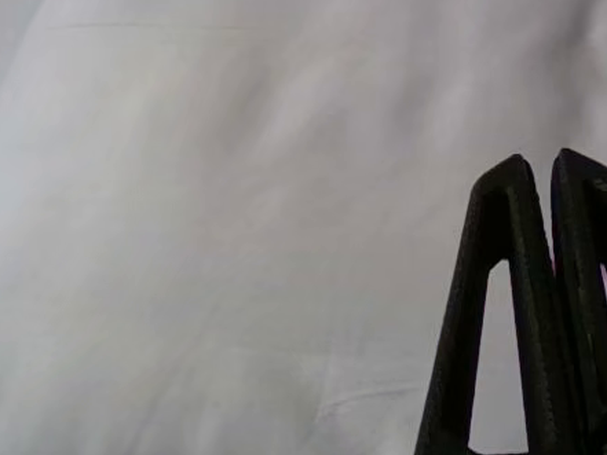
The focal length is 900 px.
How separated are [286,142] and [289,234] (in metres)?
0.043

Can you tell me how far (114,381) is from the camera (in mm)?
322

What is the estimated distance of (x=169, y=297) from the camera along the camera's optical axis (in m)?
0.334

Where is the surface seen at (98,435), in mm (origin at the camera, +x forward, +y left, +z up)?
(314, 66, -69)

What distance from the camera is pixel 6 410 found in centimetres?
32.3

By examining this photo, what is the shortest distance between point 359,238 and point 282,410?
0.228 feet

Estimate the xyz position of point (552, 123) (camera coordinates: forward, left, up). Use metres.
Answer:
(0.348, -0.100, 0.042)

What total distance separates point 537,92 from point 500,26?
40 millimetres

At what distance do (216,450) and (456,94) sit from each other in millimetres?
167

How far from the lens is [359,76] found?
14.78 inches

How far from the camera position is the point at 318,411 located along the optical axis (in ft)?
0.995

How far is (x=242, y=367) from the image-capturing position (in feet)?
1.036

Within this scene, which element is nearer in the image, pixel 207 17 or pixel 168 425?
pixel 168 425

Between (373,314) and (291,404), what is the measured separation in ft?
0.139

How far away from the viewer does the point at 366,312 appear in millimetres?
318

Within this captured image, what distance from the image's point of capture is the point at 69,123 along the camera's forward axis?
0.383 meters

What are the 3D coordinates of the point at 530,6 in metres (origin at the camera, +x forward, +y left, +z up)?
(0.385, -0.100, 0.098)

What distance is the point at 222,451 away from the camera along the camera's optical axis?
0.995 feet

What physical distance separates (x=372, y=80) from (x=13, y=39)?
0.523 ft

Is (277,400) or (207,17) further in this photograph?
(207,17)
